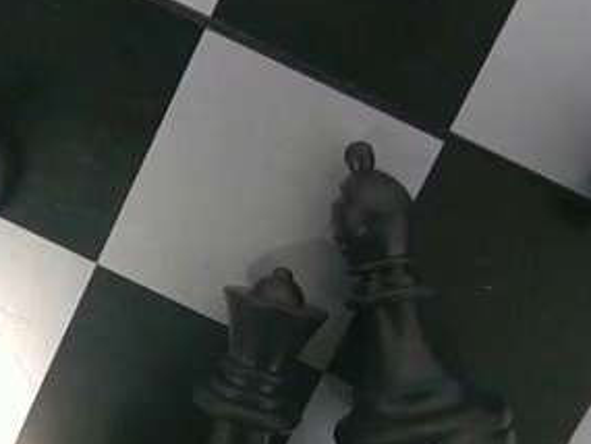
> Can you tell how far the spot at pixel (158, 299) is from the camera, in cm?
Around 10.0 centimeters.
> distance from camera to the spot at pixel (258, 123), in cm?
Estimated at 9.9 centimeters.
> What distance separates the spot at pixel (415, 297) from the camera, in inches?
Approximately 3.6 inches.
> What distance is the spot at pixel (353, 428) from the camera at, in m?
It's 0.091 meters away.
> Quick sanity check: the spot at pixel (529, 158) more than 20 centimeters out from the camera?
no
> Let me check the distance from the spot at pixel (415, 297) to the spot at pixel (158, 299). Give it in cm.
About 3.1 centimeters, straight-line.
